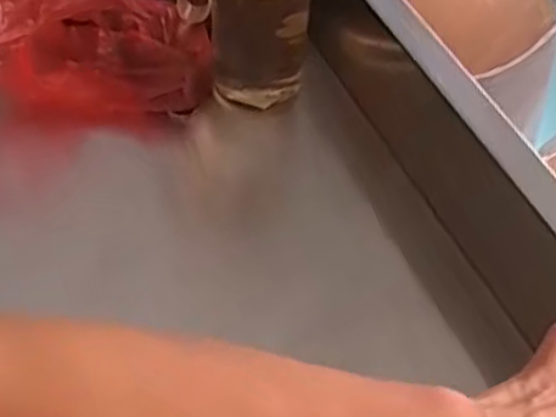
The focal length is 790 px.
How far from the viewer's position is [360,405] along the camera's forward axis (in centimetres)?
34.9

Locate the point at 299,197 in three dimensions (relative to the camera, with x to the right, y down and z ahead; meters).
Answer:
(0.018, -0.009, 0.675)

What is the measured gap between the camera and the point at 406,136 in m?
0.645

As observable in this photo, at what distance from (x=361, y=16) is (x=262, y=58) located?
0.422ft

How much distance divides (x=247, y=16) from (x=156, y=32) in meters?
0.103

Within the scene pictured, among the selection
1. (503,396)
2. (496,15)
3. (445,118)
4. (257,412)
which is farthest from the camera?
(496,15)

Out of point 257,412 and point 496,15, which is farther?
point 496,15

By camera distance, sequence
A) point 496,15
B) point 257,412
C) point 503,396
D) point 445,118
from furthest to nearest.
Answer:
point 496,15
point 445,118
point 503,396
point 257,412

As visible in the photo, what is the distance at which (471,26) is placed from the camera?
1.322m

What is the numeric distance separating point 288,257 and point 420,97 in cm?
17.0

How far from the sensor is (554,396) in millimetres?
407

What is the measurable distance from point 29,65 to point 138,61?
9.4cm

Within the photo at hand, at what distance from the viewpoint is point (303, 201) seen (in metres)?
0.674

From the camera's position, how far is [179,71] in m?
0.668

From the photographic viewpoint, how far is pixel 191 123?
70.6cm

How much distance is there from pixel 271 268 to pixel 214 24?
21.2 centimetres

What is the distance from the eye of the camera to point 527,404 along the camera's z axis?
39.6cm

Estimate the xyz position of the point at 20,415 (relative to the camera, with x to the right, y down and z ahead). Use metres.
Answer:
(-0.101, 0.081, 0.307)

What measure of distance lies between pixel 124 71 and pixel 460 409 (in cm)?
43.3

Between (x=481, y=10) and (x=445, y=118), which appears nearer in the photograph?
(x=445, y=118)

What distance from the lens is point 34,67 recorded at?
2.208 ft

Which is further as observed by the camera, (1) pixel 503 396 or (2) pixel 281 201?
(2) pixel 281 201

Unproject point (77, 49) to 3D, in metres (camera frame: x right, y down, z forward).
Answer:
(-0.173, -0.138, 0.667)
